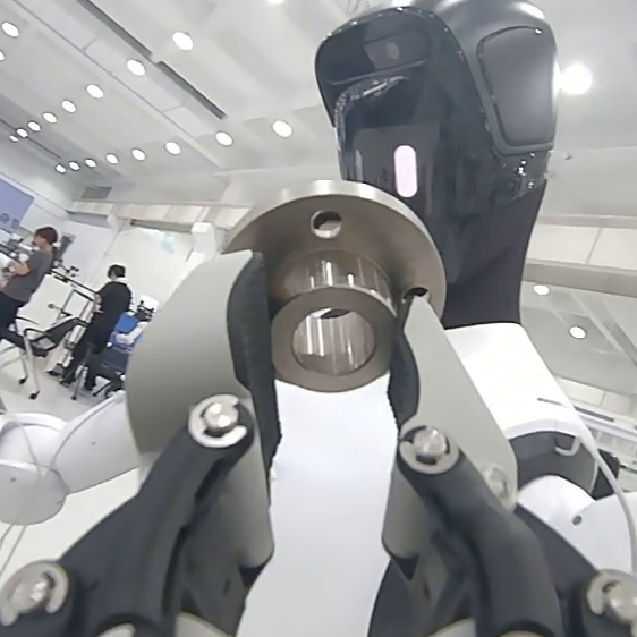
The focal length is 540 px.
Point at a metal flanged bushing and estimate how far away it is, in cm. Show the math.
Pixel: (345, 249)
Edges: (306, 187), (381, 374)
Size in the image = √((381 - 306)² + (374 - 187)²) = 201 px
Real size ≈ 4.9 cm
Distance from the camera = focal length × real size / size in the image = 540 × 4.9 / 201 = 13.2 cm
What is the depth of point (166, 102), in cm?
789.8
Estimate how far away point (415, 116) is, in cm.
38.6
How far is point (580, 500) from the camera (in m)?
0.31
